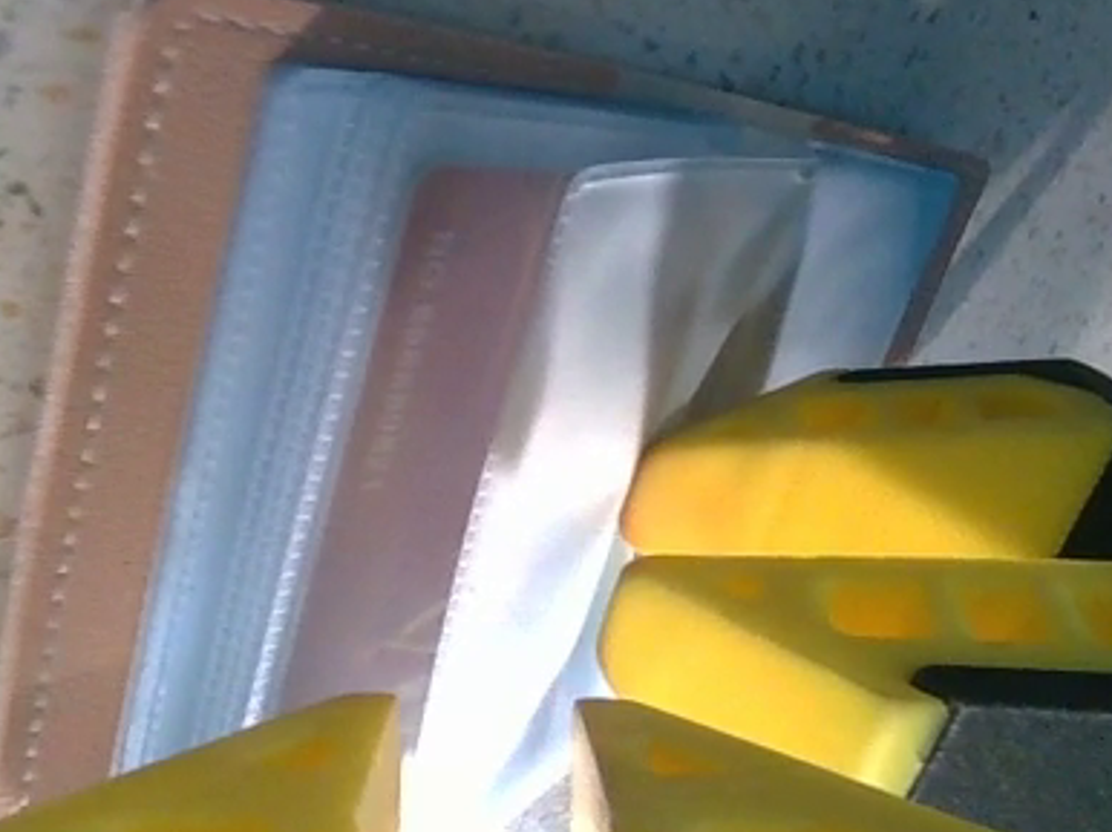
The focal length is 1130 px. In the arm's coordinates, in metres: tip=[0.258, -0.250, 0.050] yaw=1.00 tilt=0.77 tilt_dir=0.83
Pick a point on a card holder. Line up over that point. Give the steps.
Card holder: pixel (82, 407)
Spot straight below the gripper: (258, 548)
Error right in the picture ≈ -0.013 m
Error up in the picture ≈ 0.022 m
Picture right, in the arm's axes = (cos(yaw), sin(yaw)) = (cos(1.00), sin(1.00)) = (0.540, 0.841)
Picture up, in the arm's axes = (-sin(yaw), cos(yaw)) = (-0.841, 0.540)
Move = error right × picture right + error up × picture up = -0.013 × (0.540, 0.841) + 0.022 × (-0.841, 0.540) = (-0.026, 0.001) m
New position = tip + move = (0.258, -0.250) + (-0.026, 0.001) = (0.232, -0.249) m
Distance to move = √((-0.026)² + 0.001²) = 0.026 m
Lined up before moving (within 0.02 m)? 0.026 ≥ 0.02, so no
